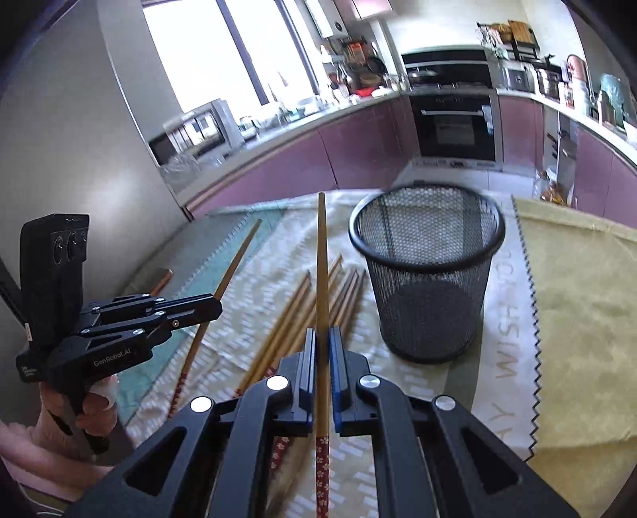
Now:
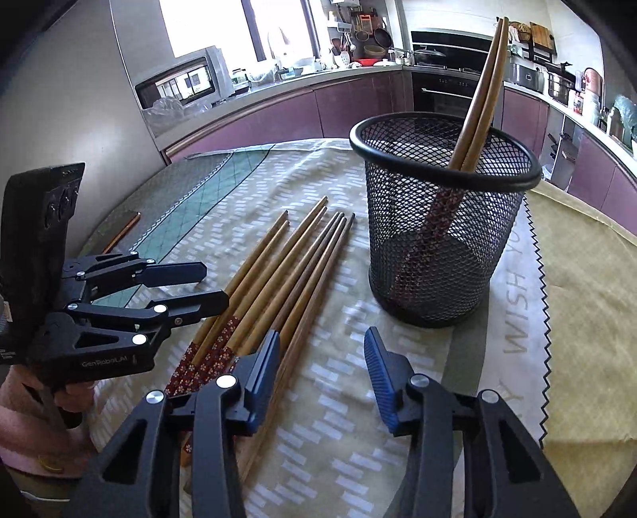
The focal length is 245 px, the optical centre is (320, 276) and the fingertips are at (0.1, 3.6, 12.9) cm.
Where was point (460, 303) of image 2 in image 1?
[456, 340]
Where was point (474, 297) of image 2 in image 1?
[468, 333]
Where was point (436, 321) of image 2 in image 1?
[436, 358]
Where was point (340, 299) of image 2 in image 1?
[357, 347]
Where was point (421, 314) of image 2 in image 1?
[423, 353]
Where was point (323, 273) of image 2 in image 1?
[342, 326]
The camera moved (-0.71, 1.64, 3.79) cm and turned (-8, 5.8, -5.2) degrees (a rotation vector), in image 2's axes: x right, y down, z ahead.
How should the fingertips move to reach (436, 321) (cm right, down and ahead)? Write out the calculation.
In image 1: (436, 358)
Lens distortion: significant, but it mostly cancels in the depth
Without the rotation = (436, 358) rotated by (8, -5.8, 5.2) degrees = (398, 327)
Shift in x = 398 - 436 = -38 px
Pixels from centre = 398 - 320 = 78 px
Depth = (focal length × move right - pixels from centre × move ahead) / shift = (245 × (-0.71) - 78 × 3.79) / (-38) = (-173.95 - 295.62) / (-38) = -469.57 / (-38) = 12.4 cm
Right of the camera ≈ 6.5 cm
Down from the camera ≈ 2.5 cm
From the fingertips = (right, down, depth) - fingertips = (6.5, 2.5, 12.4) - (0.1, 3.6, 12.9) = (6.4, -1.1, -0.5) cm
Between the fingers? no
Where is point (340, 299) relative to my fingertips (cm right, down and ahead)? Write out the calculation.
In image 1: (357, 347)
Lens distortion: too large to triangulate
Depth ≈ 15.8 cm
Right of the camera = (x - centre x) × depth / focal length = (340 - 320) × 15.8 / 245 = 1.3 cm
Down from the camera = (y - centre y) × depth / focal length = (299 - 276) × 15.8 / 245 = 1.5 cm
From the fingertips = (right, down, depth) - fingertips = (1.3, 1.5, 15.8) - (0.1, 3.6, 12.9) = (1.2, -2.1, 2.9) cm
Between the fingers? no
